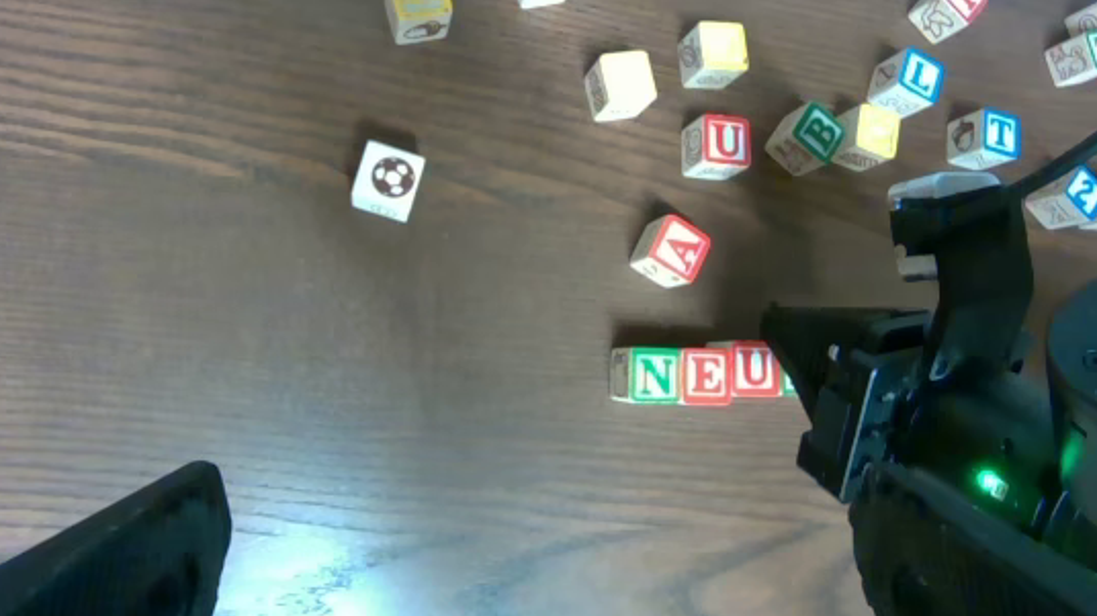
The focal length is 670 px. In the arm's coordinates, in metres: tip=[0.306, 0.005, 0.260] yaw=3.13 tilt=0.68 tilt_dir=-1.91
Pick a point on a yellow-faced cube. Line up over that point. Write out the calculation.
Yellow-faced cube: at (418, 3)
Going straight down, the gripper lands at: (401, 418)
Offset right in the picture: about -0.005 m, ignoring height (the point only appears right of the landing spot because of the viewpoint)
Offset up in the picture: about 0.219 m
Picture right, in the arm's axes = (cos(yaw), sin(yaw)) = (cos(3.13), sin(3.13)) = (-1.000, 0.012)
Picture up, in the arm's axes = (-sin(yaw), cos(yaw)) = (-0.012, -1.000)
Move = offset right * picture right + offset up * picture up = -0.005 * (-1.000, 0.012) + 0.219 * (-0.012, -1.000) = (0.002, -0.219) m
Target = tip + move = (0.306, 0.005) + (0.002, -0.219) = (0.308, -0.214) m
Distance to move = sqrt(0.002^2 + (-0.219)^2) = 0.219 m
Lined up already (within 0.02 m)? 0.219 >= 0.02, so no
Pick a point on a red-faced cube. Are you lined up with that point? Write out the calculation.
Red-faced cube: at (715, 140)
Going straight down, the gripper lands at: (401, 418)
Offset right in the picture: about 0.170 m
Offset up in the picture: about 0.161 m
Picture right, in the arm's axes = (cos(yaw), sin(yaw)) = (cos(3.13), sin(3.13)) = (-1.000, 0.012)
Picture up, in the arm's axes = (-sin(yaw), cos(yaw)) = (-0.012, -1.000)
Move = offset right * picture right + offset up * picture up = 0.170 * (-1.000, 0.012) + 0.161 * (-0.012, -1.000) = (-0.172, -0.159) m
Target = tip + move = (0.306, 0.005) + (-0.172, -0.159) = (0.134, -0.154) m
Distance to move = sqrt((-0.172)^2 + (-0.159)^2) = 0.234 m
Lined up (within 0.02 m)? 0.234 >= 0.02, so no
